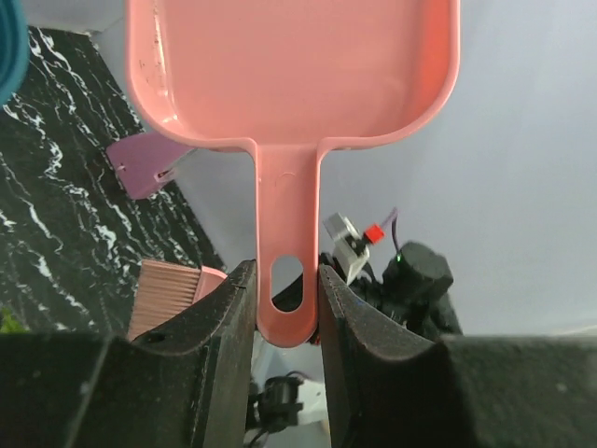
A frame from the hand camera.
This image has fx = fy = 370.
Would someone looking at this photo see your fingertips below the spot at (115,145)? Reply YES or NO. YES
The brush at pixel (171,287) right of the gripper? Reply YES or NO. NO
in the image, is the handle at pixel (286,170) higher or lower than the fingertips higher
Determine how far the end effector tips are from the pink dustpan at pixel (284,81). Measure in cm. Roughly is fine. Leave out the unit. 8
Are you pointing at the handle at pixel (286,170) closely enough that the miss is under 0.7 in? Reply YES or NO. NO
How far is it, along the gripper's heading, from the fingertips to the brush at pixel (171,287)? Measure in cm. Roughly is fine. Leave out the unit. 12
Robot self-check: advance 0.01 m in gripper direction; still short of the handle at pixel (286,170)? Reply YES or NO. YES
